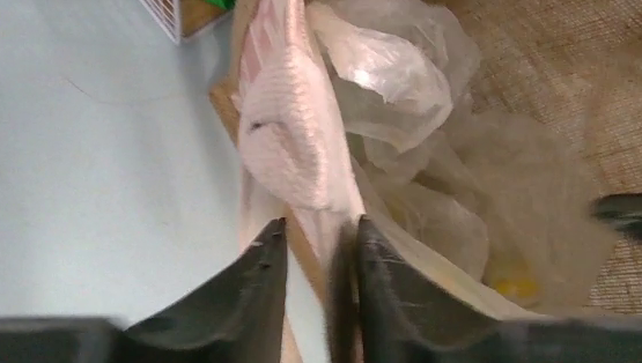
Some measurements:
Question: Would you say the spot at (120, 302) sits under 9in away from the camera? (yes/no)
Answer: No

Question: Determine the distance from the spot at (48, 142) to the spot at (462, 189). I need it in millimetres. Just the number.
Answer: 269

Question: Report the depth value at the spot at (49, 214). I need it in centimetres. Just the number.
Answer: 32.0

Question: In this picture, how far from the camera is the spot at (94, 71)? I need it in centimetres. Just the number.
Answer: 33.9

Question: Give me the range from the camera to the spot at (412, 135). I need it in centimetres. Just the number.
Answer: 22.8

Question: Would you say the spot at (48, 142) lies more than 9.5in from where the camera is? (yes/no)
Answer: Yes

